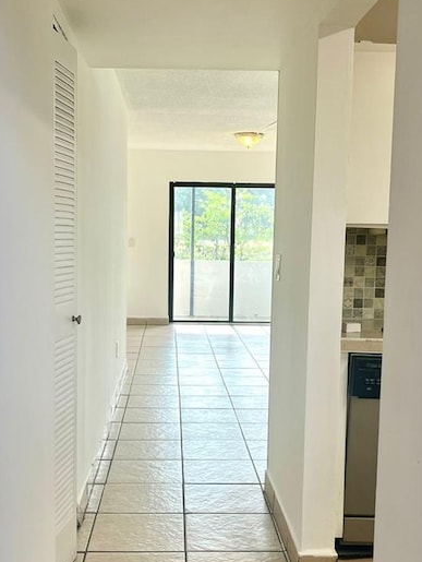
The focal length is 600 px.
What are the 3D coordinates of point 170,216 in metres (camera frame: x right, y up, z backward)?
(-0.58, 0.91, -8.50)

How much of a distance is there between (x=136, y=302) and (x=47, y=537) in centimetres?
664

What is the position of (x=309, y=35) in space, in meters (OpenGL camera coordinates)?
(0.37, 0.94, -2.33)

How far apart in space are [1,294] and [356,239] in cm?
184

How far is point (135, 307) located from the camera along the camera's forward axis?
8600 mm

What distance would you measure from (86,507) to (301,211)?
176cm

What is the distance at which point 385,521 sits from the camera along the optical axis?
1.44m

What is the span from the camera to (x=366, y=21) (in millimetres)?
2644

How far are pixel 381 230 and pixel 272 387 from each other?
3.16ft

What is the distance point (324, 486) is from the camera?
232 centimetres

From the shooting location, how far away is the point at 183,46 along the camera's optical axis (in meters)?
2.60

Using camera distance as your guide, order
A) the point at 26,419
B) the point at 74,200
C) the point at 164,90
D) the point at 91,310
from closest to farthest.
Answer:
the point at 26,419
the point at 74,200
the point at 91,310
the point at 164,90

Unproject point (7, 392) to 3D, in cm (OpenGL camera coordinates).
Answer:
(-51, -28, -147)

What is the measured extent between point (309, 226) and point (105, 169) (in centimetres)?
182

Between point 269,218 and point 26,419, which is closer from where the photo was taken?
point 26,419

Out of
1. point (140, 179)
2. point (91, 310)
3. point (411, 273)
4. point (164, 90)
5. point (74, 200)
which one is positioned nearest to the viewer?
point (411, 273)

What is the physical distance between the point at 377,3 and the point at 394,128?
47.8 inches

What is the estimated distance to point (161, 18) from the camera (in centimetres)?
226

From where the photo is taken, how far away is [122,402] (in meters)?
4.67

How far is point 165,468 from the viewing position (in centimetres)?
341

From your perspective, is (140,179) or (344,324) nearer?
(344,324)

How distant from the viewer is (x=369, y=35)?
280 cm

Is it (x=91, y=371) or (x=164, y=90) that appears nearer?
(x=91, y=371)
